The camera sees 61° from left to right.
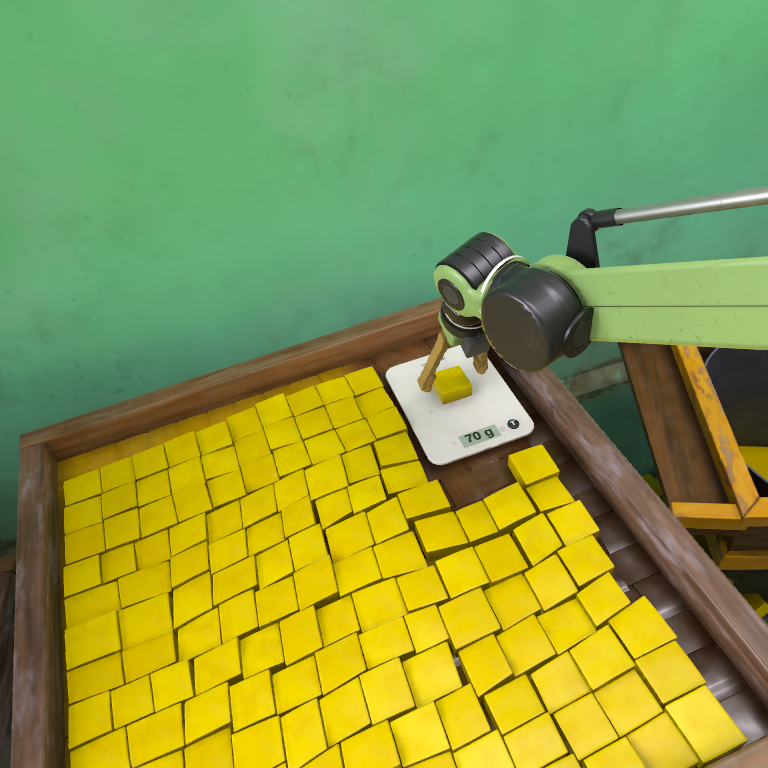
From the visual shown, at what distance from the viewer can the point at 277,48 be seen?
86.2cm

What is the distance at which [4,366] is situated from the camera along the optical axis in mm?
1056

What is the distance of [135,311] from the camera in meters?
1.060

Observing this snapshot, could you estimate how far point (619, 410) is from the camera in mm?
1615

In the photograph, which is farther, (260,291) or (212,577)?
(260,291)

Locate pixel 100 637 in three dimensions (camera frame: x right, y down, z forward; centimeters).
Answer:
(-34.6, 31.0, 79.9)

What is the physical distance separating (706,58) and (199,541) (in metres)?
1.085

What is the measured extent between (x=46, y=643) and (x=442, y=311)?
0.627 m

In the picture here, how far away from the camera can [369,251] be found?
1118 millimetres

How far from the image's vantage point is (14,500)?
125.7cm

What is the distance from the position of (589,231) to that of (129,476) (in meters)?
0.728

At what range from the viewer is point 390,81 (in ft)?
3.067

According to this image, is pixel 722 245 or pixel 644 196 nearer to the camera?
pixel 644 196

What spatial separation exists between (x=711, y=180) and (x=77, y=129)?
1.094m

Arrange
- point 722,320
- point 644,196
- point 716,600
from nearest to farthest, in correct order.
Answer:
point 722,320, point 716,600, point 644,196

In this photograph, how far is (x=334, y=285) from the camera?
1144 millimetres

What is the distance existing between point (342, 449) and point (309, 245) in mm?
346

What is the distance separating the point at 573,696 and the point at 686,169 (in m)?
0.955

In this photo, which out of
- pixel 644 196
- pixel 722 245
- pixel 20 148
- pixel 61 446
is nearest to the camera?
pixel 20 148

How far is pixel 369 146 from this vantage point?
991 millimetres

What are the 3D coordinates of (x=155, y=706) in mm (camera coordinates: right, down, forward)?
(-257, 363, 737)

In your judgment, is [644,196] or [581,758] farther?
[644,196]

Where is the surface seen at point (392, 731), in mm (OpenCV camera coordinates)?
(9, 369, 696)
